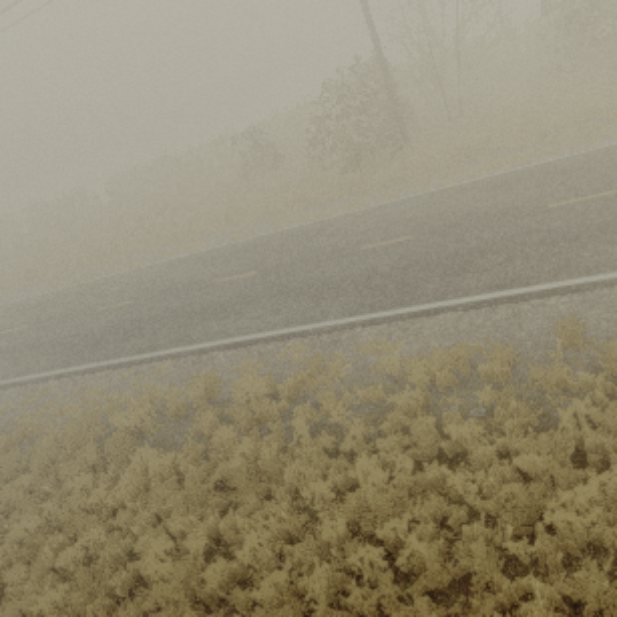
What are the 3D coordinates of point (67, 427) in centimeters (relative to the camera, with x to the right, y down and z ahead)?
(-542, 268, 1449)

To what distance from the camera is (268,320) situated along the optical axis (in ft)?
53.5

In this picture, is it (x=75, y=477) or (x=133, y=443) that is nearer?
(x=75, y=477)

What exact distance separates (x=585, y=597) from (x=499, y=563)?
0.99 meters

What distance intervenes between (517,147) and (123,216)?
2298cm

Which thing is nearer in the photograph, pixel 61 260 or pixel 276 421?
pixel 276 421

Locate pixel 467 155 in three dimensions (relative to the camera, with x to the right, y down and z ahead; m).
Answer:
(5.50, -5.26, 22.35)

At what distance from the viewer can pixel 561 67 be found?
89.6 ft

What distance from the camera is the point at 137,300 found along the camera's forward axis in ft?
70.6

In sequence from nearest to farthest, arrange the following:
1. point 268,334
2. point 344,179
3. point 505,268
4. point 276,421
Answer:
point 276,421 < point 505,268 < point 268,334 < point 344,179

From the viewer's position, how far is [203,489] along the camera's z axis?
1116 cm

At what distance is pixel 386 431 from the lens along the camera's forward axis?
35.5 ft

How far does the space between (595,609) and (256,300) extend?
1212 cm

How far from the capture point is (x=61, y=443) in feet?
50.1

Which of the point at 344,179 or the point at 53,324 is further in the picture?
the point at 344,179

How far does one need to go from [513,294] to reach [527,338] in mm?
1499

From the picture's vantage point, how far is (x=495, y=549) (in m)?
8.27

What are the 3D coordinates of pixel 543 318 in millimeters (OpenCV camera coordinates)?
(4421, 203, 12019)

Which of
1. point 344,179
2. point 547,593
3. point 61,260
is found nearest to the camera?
point 547,593

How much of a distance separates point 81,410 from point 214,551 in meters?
6.99

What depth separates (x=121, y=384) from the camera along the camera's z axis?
16880 millimetres
